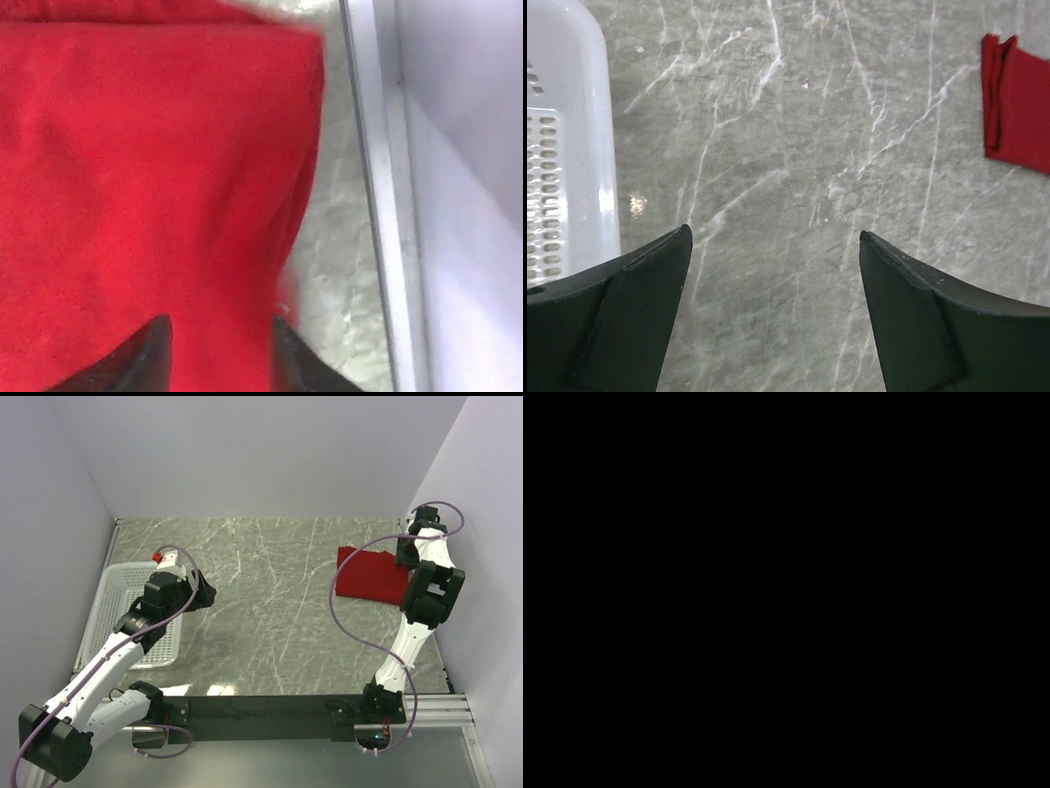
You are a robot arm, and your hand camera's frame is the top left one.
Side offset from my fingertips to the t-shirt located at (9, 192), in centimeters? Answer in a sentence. The lateral shift required before the jaws line up with the t-shirt located at (9, 192) is 7.0 cm to the left.
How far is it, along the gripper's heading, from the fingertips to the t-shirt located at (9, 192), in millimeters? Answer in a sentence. Moving straight along its axis, the tool tip reaches the level of the t-shirt located at (9, 192) after 42 mm.
